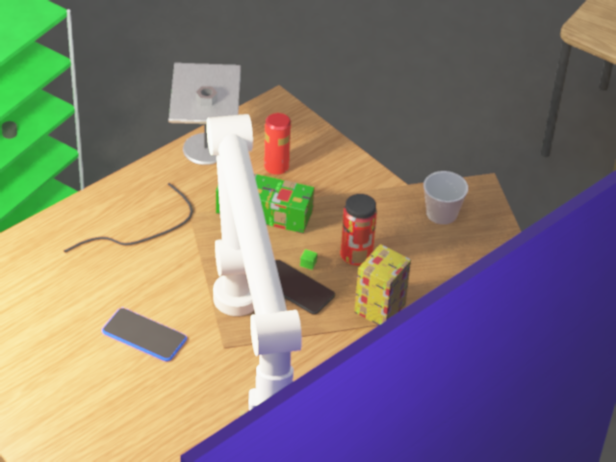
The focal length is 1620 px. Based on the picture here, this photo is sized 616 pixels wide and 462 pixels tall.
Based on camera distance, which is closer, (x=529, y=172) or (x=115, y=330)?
(x=115, y=330)

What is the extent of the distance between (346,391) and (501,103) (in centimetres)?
270.8

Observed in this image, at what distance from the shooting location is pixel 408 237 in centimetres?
329.7

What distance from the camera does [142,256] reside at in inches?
127.23

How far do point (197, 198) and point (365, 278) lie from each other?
0.472m

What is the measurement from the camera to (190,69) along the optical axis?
3.392 m

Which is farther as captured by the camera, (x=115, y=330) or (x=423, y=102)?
(x=423, y=102)

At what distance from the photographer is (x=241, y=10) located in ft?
17.172

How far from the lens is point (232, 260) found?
3035mm

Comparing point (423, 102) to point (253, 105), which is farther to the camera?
point (423, 102)

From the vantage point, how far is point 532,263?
257.3 centimetres

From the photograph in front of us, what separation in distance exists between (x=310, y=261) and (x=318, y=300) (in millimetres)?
93

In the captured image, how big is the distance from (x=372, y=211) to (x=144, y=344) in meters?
0.508

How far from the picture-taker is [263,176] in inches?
130.18

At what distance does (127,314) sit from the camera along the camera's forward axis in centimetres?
311.1

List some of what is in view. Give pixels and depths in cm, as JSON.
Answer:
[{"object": "cup", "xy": [444, 196], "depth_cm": 335.8}, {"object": "can", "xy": [277, 143], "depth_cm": 334.7}]

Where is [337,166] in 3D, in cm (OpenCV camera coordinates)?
(6.2, -13.8, 344.2)

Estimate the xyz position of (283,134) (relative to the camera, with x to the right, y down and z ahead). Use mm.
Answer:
(-51, -199, 3331)
